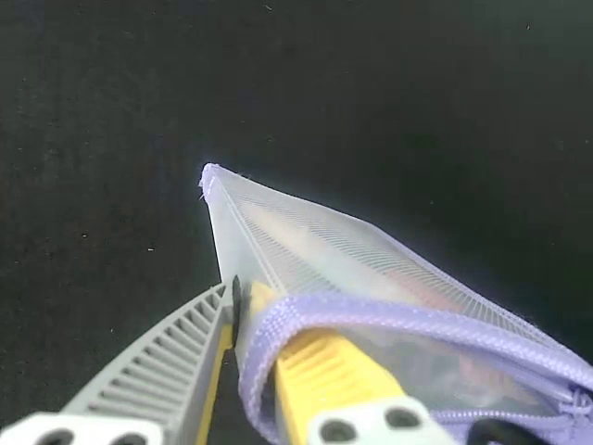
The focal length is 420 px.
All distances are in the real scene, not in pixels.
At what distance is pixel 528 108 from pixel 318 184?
0.648ft

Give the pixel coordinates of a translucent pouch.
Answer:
(371, 279)

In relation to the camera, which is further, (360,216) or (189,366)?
(360,216)

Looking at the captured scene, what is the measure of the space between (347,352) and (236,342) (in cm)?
4.3

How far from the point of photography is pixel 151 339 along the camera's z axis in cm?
10.3

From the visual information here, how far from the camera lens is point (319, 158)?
33.2 cm

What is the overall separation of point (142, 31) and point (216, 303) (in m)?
0.28

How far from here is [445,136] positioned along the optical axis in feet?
1.14

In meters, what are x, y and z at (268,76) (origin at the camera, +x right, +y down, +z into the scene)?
(-0.014, -0.112, 0.337)

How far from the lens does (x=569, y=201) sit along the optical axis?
35.3 centimetres

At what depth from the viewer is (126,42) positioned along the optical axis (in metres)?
0.33

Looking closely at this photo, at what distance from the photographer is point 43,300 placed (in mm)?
289

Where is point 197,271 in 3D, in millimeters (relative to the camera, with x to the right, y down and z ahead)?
(-64, 40, 306)

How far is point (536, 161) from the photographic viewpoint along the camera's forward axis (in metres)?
0.35

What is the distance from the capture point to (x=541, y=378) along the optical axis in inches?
5.15

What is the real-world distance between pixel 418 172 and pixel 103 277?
252 mm

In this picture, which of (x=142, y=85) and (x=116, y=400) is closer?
(x=116, y=400)

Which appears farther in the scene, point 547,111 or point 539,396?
point 547,111
